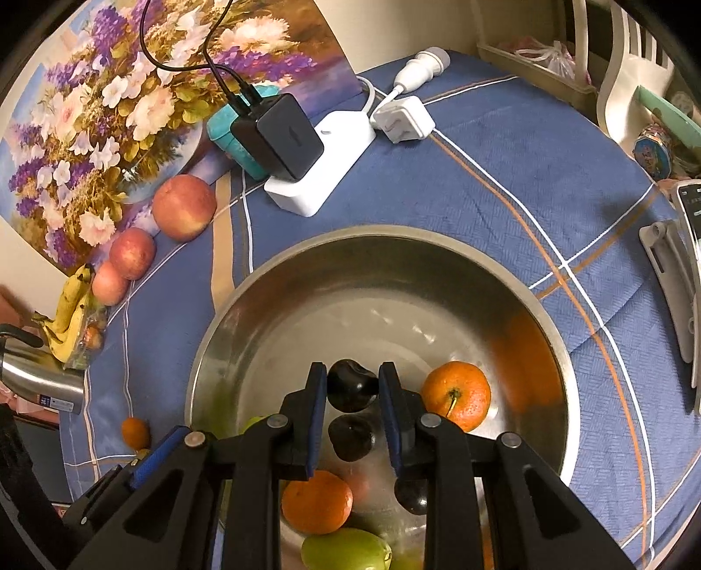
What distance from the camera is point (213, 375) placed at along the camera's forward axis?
0.549ft

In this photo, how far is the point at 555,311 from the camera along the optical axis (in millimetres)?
124

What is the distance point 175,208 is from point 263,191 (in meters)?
0.098

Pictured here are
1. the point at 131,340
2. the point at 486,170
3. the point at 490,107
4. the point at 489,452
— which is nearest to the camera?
the point at 489,452

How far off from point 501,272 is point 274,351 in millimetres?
149

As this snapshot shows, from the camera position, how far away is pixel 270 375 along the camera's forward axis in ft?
0.573

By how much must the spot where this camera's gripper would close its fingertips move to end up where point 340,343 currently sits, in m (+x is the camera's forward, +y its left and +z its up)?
(0.038, 0.006, 0.010)

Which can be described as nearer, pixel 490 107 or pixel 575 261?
pixel 575 261

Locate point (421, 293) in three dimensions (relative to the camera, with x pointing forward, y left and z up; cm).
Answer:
(15.3, -4.3, 0.4)

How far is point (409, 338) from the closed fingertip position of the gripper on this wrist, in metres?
0.044

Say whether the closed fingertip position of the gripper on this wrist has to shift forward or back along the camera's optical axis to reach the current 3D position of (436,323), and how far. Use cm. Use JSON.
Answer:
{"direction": "forward", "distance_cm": 1.9}

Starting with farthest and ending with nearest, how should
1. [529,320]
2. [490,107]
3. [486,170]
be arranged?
[490,107]
[486,170]
[529,320]

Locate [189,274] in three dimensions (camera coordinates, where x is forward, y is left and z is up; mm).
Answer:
(247, 168, 28)

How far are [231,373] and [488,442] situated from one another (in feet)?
0.547

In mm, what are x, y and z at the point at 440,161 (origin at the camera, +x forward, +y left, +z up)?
(190, -76, 115)

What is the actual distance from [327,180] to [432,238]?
0.386 ft

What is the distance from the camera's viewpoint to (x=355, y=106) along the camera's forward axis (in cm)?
26.3

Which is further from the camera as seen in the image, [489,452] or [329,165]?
[329,165]

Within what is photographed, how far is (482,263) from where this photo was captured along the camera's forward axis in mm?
121

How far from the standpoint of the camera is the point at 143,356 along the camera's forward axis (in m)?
0.240

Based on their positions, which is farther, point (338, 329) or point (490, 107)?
point (490, 107)

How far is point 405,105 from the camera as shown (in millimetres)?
169

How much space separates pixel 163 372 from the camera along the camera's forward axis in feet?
0.709

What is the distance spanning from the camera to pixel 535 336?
4.07 inches

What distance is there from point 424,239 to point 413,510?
0.139m

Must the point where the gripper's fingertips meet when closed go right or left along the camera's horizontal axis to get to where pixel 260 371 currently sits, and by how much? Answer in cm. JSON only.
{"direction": "left", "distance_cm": 6.4}

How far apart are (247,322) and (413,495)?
148mm
